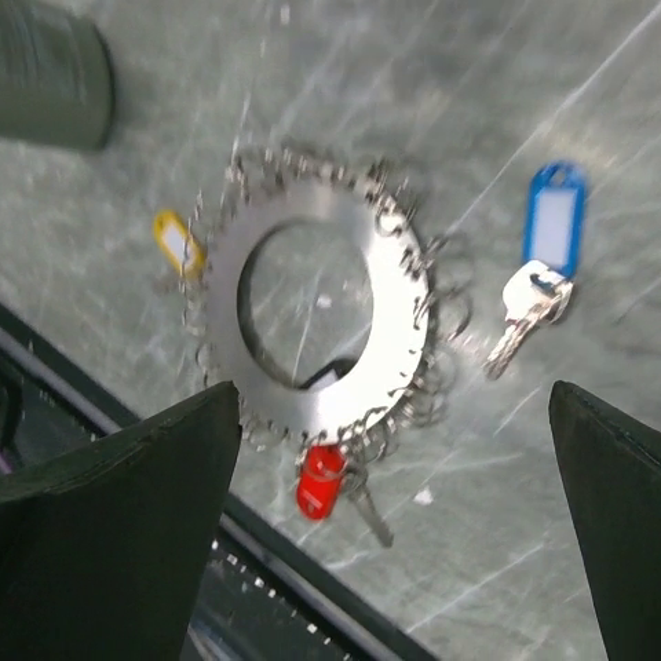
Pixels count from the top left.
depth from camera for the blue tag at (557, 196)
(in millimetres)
213 millimetres.
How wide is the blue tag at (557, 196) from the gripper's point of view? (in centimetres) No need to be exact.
2 centimetres.
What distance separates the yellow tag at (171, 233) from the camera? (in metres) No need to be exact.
0.32 metres.
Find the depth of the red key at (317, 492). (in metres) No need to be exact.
0.28 metres.
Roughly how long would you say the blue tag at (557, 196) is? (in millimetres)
42 millimetres.
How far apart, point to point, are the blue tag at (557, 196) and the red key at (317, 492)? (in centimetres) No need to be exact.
19 centimetres.
